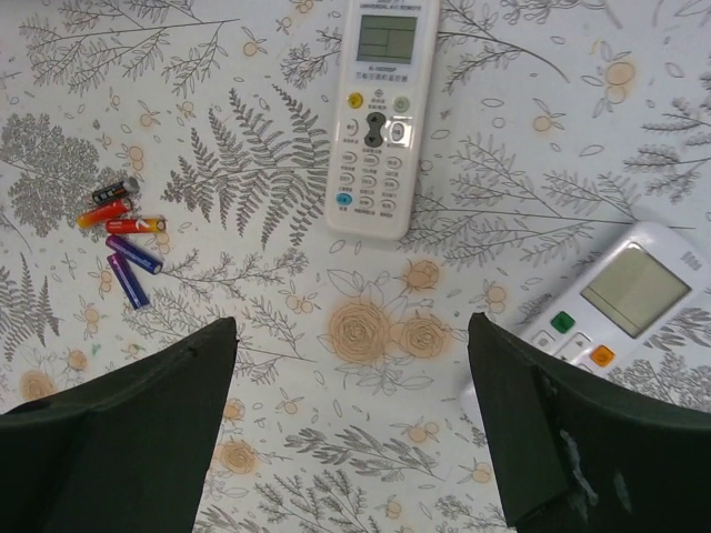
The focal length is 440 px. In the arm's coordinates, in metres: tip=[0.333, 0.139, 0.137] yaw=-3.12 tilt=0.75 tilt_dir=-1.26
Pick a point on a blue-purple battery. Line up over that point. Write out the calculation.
Blue-purple battery: at (134, 293)
Spot straight below the gripper: (407, 271)
Error right in the picture ≈ -0.195 m
Error up in the picture ≈ -0.023 m
Picture right, in the arm's axes = (cos(yaw), sin(yaw)) = (cos(-3.12), sin(-3.12)) = (-1.000, -0.022)
Picture up, in the arm's axes = (-sin(yaw), cos(yaw)) = (0.022, -1.000)
Move = error right * picture right + error up * picture up = -0.195 * (-1.000, -0.022) + (-0.023) * (0.022, -1.000) = (0.194, 0.027) m
Target = tip + move = (0.333, 0.139) + (0.194, 0.027) = (0.527, 0.166) m
Length of the move = sqrt(0.194^2 + 0.027^2) = 0.196 m
Lined up already (within 0.02 m)? 0.196 >= 0.02, so no
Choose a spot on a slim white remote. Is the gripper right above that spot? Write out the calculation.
Slim white remote: at (389, 33)
Spot straight below the gripper: (407, 271)
Error right in the picture ≈ -0.007 m
Error up in the picture ≈ 0.128 m
Picture right, in the arm's axes = (cos(yaw), sin(yaw)) = (cos(-3.12), sin(-3.12)) = (-1.000, -0.022)
Picture up, in the arm's axes = (-sin(yaw), cos(yaw)) = (0.022, -1.000)
Move = error right * picture right + error up * picture up = -0.007 * (-1.000, -0.022) + 0.128 * (0.022, -1.000) = (0.010, -0.128) m
Target = tip + move = (0.333, 0.139) + (0.010, -0.128) = (0.343, 0.011) m
Length of the move = sqrt(0.010^2 + (-0.128)^2) = 0.128 m
Lined up (within 0.02 m)? 0.128 >= 0.02, so no
